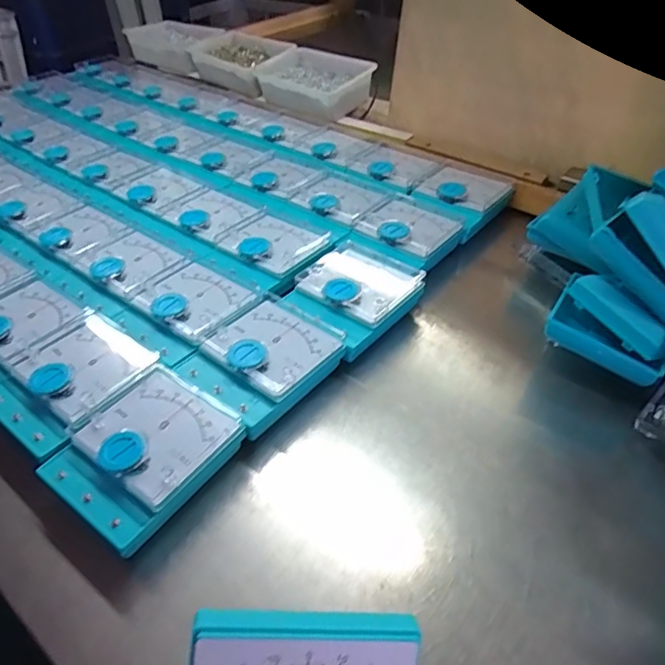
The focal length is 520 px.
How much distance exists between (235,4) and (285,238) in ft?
5.399

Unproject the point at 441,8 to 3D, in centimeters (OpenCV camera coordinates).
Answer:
(13.7, -41.0, 65.8)

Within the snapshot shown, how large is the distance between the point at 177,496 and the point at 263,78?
707mm

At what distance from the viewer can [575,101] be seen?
61.6cm

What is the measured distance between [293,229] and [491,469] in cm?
33.1

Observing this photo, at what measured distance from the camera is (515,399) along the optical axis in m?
0.443

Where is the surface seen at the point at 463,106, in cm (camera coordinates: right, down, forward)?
(17.3, -29.9, 68.8)

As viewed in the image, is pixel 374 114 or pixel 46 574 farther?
pixel 374 114

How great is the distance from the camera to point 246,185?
0.667m

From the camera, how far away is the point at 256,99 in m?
0.868

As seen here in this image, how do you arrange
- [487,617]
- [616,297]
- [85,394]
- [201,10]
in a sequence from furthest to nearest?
[201,10] > [616,297] > [85,394] > [487,617]

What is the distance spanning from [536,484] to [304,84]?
69.2 centimetres

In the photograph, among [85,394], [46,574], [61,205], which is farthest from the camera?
[61,205]

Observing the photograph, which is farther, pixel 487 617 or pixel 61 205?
pixel 61 205

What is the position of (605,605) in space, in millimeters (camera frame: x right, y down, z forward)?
(168, 168, 321)

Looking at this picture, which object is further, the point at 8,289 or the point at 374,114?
the point at 374,114

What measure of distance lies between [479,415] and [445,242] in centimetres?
20.7

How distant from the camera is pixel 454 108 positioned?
0.695 metres

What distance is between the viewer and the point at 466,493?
1.252 feet

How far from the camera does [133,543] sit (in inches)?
13.14

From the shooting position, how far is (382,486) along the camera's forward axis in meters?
0.383

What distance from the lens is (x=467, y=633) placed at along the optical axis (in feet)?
1.023

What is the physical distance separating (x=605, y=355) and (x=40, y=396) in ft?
1.470
